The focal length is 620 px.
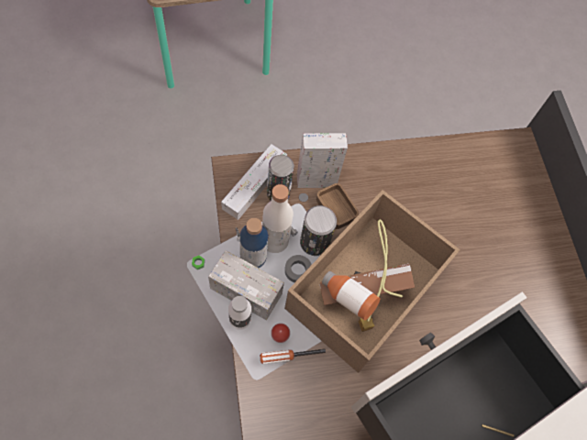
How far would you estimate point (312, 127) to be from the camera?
93.94 inches

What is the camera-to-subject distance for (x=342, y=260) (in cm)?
134.7

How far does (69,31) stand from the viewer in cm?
250.1

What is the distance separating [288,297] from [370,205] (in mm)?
255

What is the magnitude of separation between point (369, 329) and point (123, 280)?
1.078 m

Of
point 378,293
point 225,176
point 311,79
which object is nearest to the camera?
point 378,293

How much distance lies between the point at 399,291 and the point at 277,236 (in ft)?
0.959

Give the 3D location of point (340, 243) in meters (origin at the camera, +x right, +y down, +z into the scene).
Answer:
(0.097, 0.048, 1.275)

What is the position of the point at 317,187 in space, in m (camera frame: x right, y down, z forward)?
(0.056, -0.075, 1.421)

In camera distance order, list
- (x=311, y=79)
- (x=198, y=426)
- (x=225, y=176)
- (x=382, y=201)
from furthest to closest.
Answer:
(x=311, y=79)
(x=198, y=426)
(x=225, y=176)
(x=382, y=201)

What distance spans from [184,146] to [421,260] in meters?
1.230

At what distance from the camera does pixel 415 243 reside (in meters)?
1.341

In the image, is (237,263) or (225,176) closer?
(237,263)

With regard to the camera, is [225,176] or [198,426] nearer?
[225,176]

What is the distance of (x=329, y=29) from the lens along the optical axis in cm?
260.1

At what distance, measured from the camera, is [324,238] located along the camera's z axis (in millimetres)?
1263

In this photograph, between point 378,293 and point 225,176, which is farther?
point 225,176

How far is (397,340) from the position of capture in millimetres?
1283

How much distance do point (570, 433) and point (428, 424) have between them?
0.229 metres

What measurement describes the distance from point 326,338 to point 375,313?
13.2 cm

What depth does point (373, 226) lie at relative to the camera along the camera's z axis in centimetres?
138.7

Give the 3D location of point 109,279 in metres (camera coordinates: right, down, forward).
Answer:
(-0.617, 0.198, 2.073)

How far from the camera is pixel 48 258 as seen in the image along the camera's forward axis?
2089mm
